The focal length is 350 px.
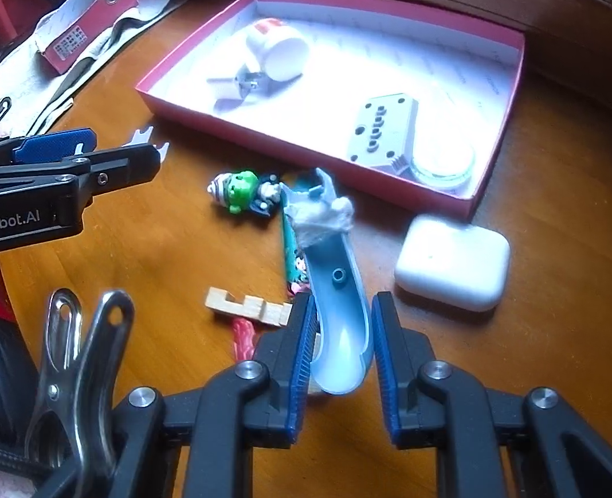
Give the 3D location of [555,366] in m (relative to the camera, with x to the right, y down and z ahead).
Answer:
(0.122, 0.064, 0.138)

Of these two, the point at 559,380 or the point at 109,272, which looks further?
the point at 109,272

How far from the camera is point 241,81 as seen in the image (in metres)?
0.245

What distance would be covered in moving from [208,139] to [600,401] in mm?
306

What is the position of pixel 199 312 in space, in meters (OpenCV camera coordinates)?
(-0.061, 0.037, 0.195)

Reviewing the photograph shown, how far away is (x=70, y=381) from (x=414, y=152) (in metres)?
0.199

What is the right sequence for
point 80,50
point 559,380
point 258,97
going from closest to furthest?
point 559,380 → point 258,97 → point 80,50

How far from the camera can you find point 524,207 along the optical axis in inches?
6.92

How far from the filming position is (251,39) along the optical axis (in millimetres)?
237

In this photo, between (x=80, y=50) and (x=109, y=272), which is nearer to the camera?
(x=109, y=272)

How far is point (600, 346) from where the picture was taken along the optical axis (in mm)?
133

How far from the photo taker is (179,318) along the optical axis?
0.196 meters

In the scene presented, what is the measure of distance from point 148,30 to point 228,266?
0.395 m

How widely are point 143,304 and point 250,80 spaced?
0.180 meters

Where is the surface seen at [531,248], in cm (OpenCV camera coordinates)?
(12.3, 0.2, 16.5)

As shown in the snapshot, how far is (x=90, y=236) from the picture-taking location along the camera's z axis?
0.240m

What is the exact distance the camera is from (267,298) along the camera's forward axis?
0.189 metres

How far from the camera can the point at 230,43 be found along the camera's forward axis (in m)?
0.303

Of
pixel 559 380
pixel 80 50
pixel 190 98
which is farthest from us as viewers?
pixel 80 50

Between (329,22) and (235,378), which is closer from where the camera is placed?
(235,378)

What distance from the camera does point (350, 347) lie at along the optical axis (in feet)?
0.382

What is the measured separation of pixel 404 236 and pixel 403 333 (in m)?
0.100

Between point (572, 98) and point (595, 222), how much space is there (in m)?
0.112
